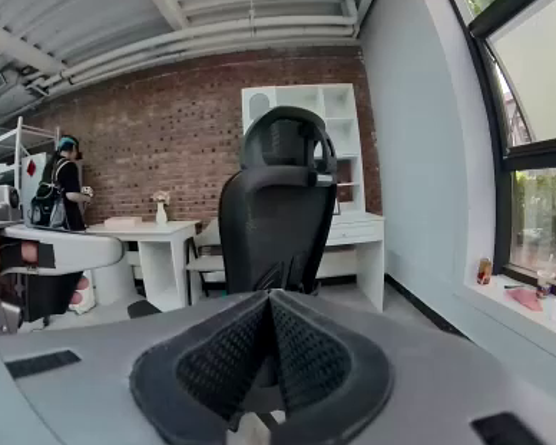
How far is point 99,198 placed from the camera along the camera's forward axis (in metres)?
2.165

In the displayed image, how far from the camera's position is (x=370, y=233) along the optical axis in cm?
150.7

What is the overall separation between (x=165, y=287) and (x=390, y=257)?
216.5 centimetres

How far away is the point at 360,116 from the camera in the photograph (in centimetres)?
198.9

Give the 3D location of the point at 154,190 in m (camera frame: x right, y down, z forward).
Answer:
(-1.355, -0.318, 2.143)

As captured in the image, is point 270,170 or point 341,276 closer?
point 270,170

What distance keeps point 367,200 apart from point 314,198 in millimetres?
1793

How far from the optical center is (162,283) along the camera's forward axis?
185.4 cm

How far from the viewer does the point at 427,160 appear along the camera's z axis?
4.252 ft

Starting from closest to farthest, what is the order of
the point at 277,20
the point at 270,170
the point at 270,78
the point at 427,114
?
the point at 270,170 → the point at 427,114 → the point at 277,20 → the point at 270,78

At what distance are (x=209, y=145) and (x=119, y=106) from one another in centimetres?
130.8

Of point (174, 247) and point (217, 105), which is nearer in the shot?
point (174, 247)

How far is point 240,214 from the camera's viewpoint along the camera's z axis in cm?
35.9

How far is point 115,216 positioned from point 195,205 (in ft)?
3.494

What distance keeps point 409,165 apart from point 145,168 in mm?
2582

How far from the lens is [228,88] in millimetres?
1943

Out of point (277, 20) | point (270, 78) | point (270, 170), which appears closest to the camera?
point (270, 170)

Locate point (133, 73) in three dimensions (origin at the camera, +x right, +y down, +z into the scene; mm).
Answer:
(-1741, -1708, 1893)

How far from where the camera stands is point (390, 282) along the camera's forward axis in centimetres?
204.9

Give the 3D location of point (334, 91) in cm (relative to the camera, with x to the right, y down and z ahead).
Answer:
(53.5, -118.6, 172.0)

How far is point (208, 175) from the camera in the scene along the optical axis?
2.111 metres

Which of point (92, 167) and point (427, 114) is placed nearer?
point (427, 114)

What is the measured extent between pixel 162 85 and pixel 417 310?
10.861 feet
